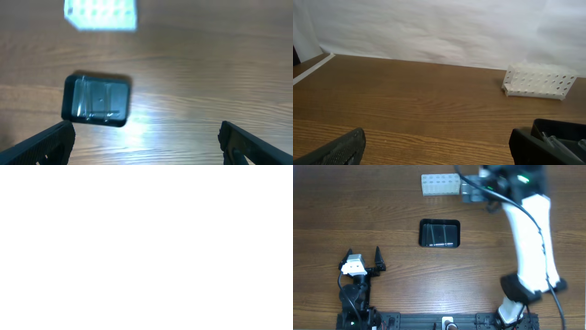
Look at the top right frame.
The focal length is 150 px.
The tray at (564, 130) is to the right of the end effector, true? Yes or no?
yes
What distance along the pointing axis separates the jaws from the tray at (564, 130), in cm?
18.6cm
